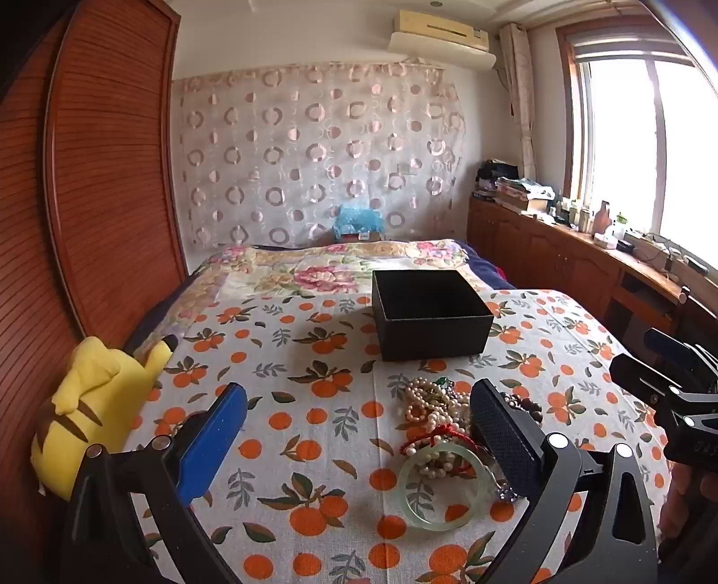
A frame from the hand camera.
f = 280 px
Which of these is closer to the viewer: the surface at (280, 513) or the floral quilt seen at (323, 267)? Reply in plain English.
Closer: the surface at (280, 513)
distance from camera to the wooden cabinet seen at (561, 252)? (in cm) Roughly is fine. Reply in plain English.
It's roughly 125 centimetres from the lens.
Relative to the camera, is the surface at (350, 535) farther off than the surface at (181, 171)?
Nope
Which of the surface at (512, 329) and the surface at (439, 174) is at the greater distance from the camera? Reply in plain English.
The surface at (439, 174) is further away.
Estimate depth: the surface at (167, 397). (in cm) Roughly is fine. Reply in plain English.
24 centimetres, roughly.
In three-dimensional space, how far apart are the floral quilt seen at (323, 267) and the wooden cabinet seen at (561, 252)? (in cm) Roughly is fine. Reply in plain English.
About 134 centimetres, straight-line.
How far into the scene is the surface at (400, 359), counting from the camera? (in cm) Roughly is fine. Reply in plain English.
I'd estimate 31 centimetres.
